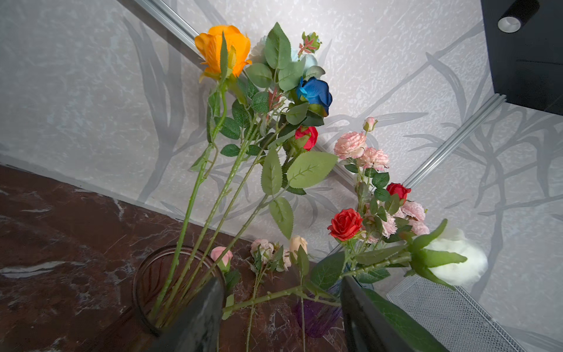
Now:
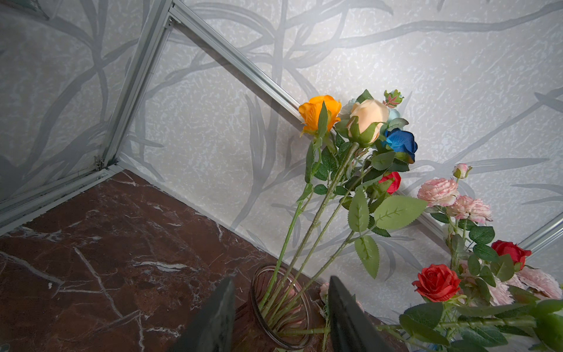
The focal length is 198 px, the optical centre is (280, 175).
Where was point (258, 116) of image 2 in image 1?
[150, 54]
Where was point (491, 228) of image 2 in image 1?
[387, 174]
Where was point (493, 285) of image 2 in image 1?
[385, 220]
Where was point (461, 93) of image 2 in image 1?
[374, 46]
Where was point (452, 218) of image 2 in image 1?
[360, 168]
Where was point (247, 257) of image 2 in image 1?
[162, 233]
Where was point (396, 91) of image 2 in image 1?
[314, 34]
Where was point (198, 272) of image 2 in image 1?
[87, 266]
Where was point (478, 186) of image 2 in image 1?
[381, 138]
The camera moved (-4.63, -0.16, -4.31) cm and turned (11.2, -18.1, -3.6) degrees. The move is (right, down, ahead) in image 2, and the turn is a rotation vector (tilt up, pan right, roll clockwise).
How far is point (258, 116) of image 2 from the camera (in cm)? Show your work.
Same point in image 1: (150, 54)
Lens distortion: small, but non-square pixels can throw off triangulation
Depth by eye ≈ 52.6 cm
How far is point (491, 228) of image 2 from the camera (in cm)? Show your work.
Same point in image 1: (387, 174)
Lens distortion: small
Corrected for the turn = (387, 174) rotated by (-11.2, 18.1, 3.6) degrees = (492, 230)
Shift in y = 230 − 228 = 2 px, too small to triangulate
Depth by eye ≈ 43.8 cm
